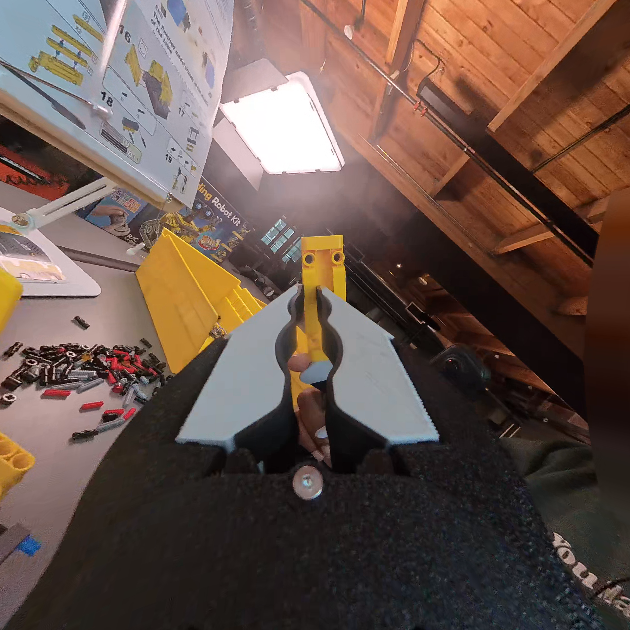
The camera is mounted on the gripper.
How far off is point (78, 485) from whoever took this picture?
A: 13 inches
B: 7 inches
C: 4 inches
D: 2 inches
B: 7 inches
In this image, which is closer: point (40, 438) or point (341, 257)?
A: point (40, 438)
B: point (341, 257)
B: point (341, 257)
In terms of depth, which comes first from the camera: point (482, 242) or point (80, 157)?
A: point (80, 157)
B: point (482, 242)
A: point (80, 157)
